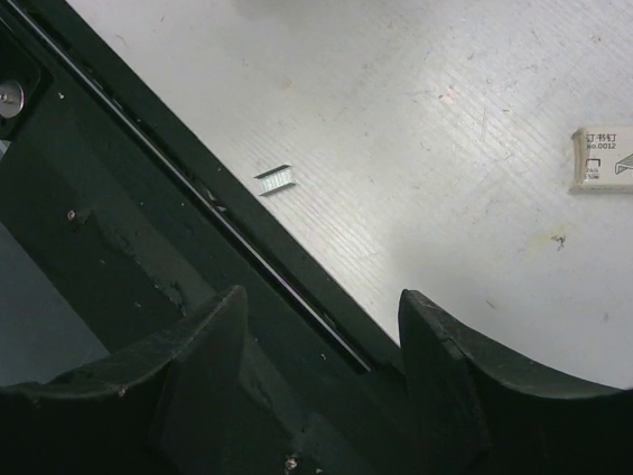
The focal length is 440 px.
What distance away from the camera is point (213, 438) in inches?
4.14

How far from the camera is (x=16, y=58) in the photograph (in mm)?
348

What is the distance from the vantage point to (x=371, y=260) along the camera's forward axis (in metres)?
0.266

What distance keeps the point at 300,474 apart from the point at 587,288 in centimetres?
20.8

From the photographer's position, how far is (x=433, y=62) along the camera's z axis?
0.816ft

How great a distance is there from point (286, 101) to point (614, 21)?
0.601 feet

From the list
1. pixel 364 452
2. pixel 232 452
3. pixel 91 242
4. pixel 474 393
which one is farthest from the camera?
pixel 91 242

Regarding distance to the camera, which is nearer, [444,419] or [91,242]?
[444,419]

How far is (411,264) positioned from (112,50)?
0.869 feet

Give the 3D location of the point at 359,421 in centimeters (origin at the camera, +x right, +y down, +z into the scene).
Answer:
(2.7, 11.5, 27.3)

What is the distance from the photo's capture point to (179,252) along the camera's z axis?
311 mm

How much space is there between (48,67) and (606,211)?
1.300 feet

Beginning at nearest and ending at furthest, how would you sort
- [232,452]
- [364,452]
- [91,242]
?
[364,452] → [232,452] → [91,242]

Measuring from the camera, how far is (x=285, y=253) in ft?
0.942

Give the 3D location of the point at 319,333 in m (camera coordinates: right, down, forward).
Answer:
(0.002, 0.061, 0.281)

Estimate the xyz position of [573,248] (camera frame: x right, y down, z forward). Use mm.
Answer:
(136, 6, 228)

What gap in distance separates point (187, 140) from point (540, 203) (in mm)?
228

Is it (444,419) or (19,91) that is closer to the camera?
(444,419)

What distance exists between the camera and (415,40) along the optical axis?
25.2 cm

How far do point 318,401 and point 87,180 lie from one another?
9.21 inches

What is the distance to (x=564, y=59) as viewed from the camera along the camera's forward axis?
22.6 cm

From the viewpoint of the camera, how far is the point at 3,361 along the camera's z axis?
0.376 m

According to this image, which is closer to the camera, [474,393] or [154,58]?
[474,393]
